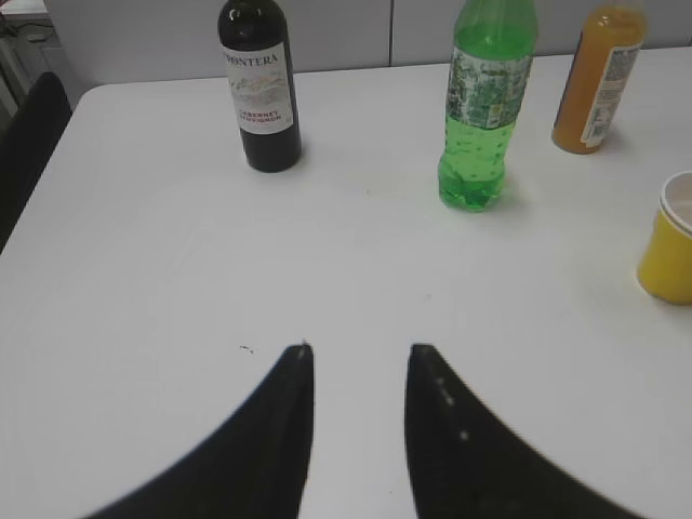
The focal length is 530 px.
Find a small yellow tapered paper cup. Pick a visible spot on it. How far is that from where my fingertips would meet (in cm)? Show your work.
Where the fingertips would meet: pixel (359, 388), depth ≈ 12.0 cm
Small yellow tapered paper cup: pixel (668, 243), depth ≈ 39.7 cm
Forward = object depth - fingertip depth = 39.7 - 12.0 = 27.7 cm
Right of the fingertips ≈ 23.4 cm
Down from the fingertips ≈ -3.3 cm
Distance = √(forward² + right² + down²) = √(27.7² + 23.4² + (-3.3)²) = 36.4 cm
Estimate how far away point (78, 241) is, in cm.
48.7
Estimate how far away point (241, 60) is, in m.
0.469
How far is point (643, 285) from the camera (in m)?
0.442
